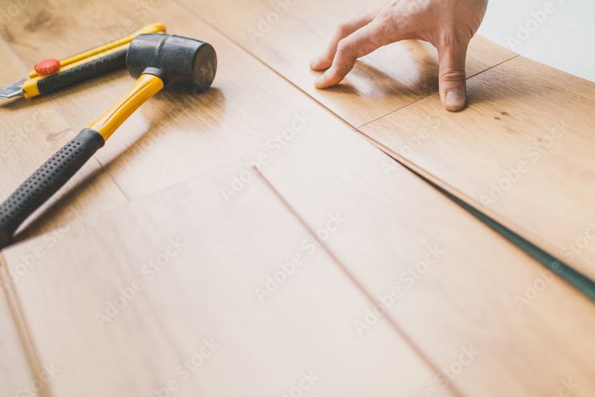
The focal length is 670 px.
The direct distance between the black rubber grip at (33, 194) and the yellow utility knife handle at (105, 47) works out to 0.25 metres.
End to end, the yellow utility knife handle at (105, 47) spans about 0.16 metres.
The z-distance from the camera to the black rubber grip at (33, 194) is 0.54 metres.
